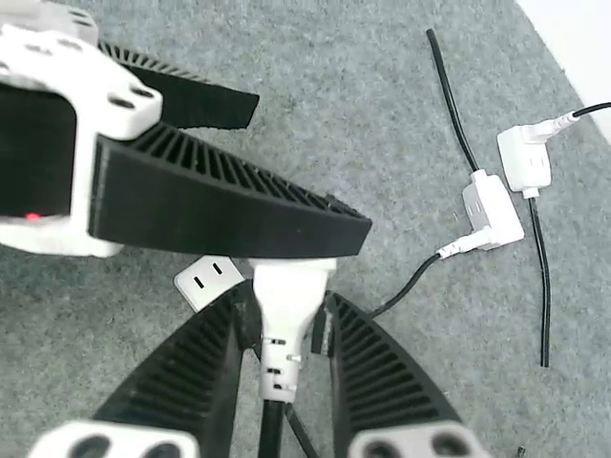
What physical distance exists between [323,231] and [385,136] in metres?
0.215

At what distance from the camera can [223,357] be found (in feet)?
0.329

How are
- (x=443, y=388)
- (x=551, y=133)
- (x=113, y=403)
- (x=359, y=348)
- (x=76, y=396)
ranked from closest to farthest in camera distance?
(x=113, y=403), (x=359, y=348), (x=76, y=396), (x=443, y=388), (x=551, y=133)

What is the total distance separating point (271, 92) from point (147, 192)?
8.22 inches

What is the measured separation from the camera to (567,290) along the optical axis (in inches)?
13.44

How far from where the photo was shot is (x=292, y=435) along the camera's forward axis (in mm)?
248

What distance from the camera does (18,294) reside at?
0.220m

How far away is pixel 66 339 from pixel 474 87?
34.0cm

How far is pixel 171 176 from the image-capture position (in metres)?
0.105

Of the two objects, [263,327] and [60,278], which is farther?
[60,278]

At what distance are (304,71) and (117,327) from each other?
0.207 metres

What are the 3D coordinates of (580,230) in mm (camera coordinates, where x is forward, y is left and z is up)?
(362, -223, -1)

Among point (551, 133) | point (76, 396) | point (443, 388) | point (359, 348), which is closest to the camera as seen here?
point (359, 348)

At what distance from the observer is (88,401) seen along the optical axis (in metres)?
0.219

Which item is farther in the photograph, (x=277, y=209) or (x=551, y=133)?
(x=551, y=133)

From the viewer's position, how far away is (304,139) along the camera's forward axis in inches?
11.59

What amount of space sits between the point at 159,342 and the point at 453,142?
9.98 inches

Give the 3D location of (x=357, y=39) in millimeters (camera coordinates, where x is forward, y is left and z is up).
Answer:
(330, -33, 145)

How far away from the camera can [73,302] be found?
0.745ft

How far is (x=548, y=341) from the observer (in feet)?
1.052

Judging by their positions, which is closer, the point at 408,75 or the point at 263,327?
the point at 263,327

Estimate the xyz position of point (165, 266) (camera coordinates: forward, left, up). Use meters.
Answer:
(0.246, 0.085, -0.021)

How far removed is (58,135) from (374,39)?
285 mm
